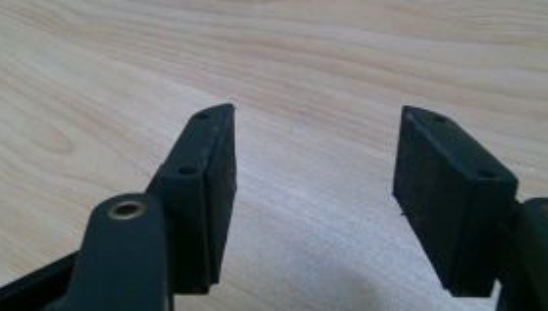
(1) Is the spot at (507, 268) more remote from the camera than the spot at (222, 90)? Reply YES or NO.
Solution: NO
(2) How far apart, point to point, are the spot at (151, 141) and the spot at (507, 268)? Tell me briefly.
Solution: The Euclidean distance from the spot at (151, 141) to the spot at (507, 268) measures 12.8 cm.
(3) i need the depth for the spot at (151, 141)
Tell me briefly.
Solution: The camera is separated from the spot at (151, 141) by 16.4 cm.
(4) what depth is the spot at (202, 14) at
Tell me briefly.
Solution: In this image, the depth of the spot at (202, 14) is roughly 20.8 cm.
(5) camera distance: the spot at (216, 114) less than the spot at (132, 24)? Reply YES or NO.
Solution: YES
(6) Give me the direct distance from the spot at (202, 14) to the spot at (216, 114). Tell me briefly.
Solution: From the spot at (202, 14) to the spot at (216, 114) it is 12.9 cm.
